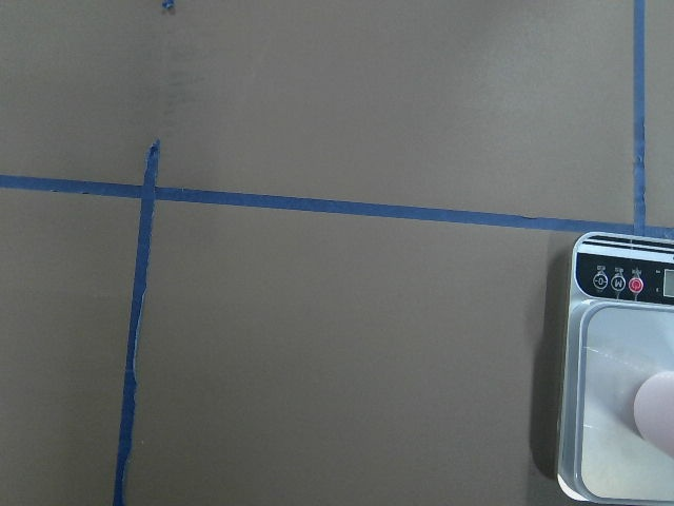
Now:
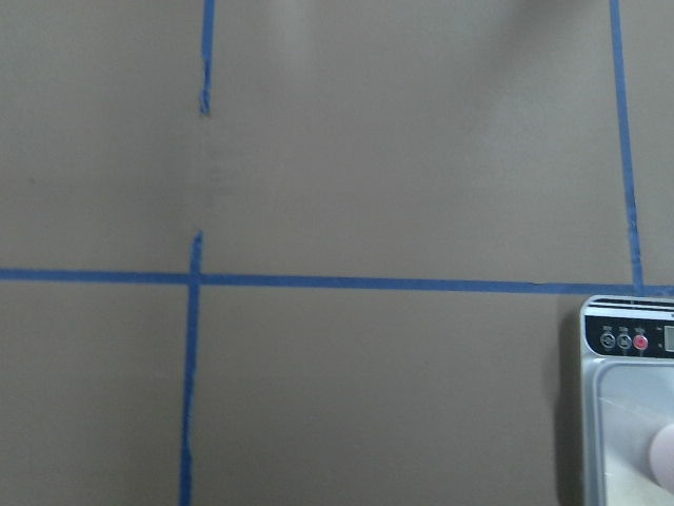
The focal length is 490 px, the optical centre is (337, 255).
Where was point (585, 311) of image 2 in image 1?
[578, 248]
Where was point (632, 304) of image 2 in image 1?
[631, 243]
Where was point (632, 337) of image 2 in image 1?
[627, 279]
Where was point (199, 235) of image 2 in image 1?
[156, 145]
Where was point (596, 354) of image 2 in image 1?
[586, 295]
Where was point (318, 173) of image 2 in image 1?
[292, 82]
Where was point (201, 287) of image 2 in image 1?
[156, 201]
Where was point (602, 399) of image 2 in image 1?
[588, 342]
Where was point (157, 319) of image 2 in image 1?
[106, 234]
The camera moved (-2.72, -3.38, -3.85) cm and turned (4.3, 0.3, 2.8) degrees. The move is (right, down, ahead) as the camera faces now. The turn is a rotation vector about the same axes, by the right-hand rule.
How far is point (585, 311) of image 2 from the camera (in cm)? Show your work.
Match in image 1: (578, 248)
Lens distortion: small
Without the rotation = (578, 248) rotated by (-4.3, -0.3, -2.8) degrees = (575, 273)
Disparity in y = 273 - 311 = -38 px
Pixels from centre = 273 - 255 = 18 px
Depth = (focal length × move down - pixels from centre × move ahead) / disparity = (490 × (-3.38) - 18 × (-3.85)) / (-38) = (-1656.2 - (-69.3)) / (-38) = -1586.9 / (-38) = 41.8 cm
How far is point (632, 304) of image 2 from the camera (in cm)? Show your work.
Match in image 1: (631, 243)
Lens distortion: small
Without the rotation = (631, 243) rotated by (-4.3, -0.3, -2.8) degrees = (627, 266)
Disparity in y = 266 - 304 = -38 px
Pixels from centre = 266 - 255 = 11 px
Depth = (focal length × move down - pixels from centre × move ahead) / disparity = (490 × (-3.38) - 11 × (-3.85)) / (-38) = (-1656.2 - (-42.35)) / (-38) = -1613.85 / (-38) = 42.5 cm
